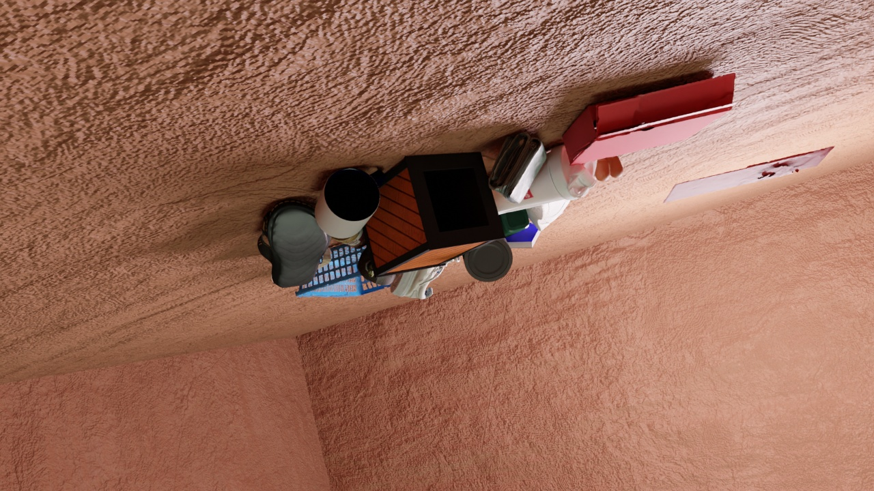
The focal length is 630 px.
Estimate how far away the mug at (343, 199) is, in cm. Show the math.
Edges: (345, 168), (345, 239)
True size parallel to the image plane ≈ 10.4 cm
Apparent size = 239 − 168 = 71 px
Depth = focal length × true size / apparent size = 630 × 10.4 / 71 = 92.3 cm
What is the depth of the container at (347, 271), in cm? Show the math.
Edges: (299, 287), (389, 286)
True size parallel to the image plane ≈ 21.8 cm
Apparent size = √((389 − 299)² + (287 − 286)²) = 90 px
Depth = focal length × true size / apparent size = 630 × 21.8 / 90 = 152.6 cm
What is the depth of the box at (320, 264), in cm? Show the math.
Edges: (277, 285), (332, 252)
True size parallel to the image plane ≈ 12.7 cm
Apparent size = √((332 − 277)² + (285 − 252)²) = 64 px
Depth = focal length × true size / apparent size = 630 × 12.7 / 64 = 125.0 cm
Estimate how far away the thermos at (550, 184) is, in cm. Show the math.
Edges: (492, 191), (594, 171)
True size parallel to the image plane ≈ 18.0 cm
Apparent size = √((594 − 492)² + (191 − 171)²) = 104 px
Depth = focal length × true size / apparent size = 630 × 18.0 / 104 = 109.0 cm
